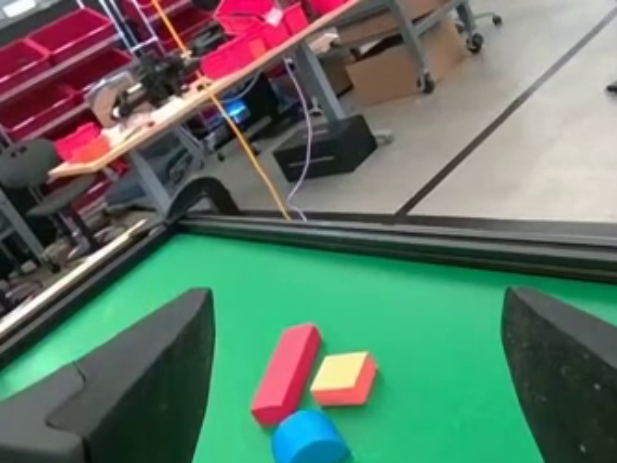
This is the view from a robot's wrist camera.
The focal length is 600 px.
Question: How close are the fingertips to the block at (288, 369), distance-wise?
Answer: 288mm

